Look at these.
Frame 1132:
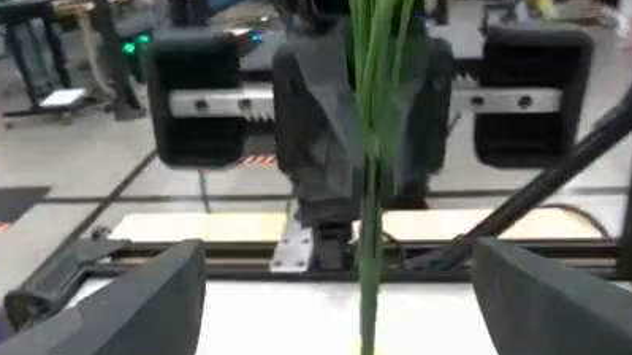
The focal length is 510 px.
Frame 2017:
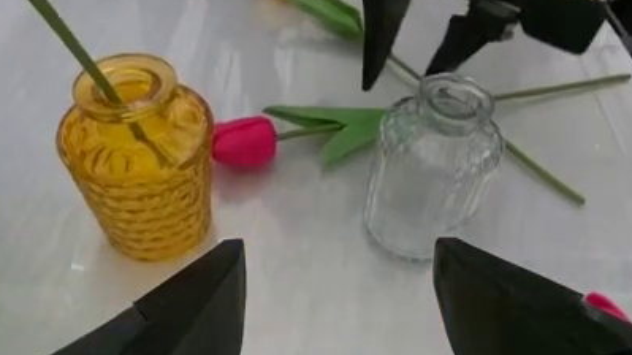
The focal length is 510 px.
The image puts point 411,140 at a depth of 24.1 centimetres.
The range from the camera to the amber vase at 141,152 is 22.4 centimetres.
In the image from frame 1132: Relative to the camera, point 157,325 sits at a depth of 7.9 centimetres.
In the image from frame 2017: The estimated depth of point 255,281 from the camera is 27.7 centimetres.
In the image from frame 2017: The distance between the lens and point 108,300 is 26.2 centimetres.
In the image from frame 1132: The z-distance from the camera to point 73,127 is 393.0 centimetres.
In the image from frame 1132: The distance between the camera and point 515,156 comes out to 23.9 centimetres.
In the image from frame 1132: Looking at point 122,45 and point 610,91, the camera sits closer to point 610,91.
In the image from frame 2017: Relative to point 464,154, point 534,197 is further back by 9.3 centimetres.
